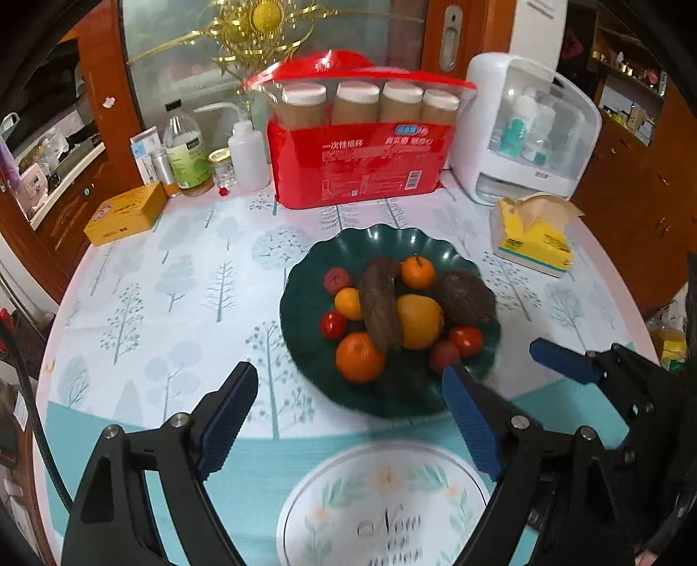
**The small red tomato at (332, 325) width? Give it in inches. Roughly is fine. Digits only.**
1

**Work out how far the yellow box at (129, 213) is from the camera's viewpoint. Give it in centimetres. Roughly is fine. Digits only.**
35

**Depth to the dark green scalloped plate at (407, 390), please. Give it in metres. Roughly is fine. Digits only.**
0.24

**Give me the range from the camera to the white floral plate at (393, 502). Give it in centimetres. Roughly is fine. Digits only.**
18

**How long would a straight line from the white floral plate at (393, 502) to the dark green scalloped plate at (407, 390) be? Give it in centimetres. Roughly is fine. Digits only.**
11

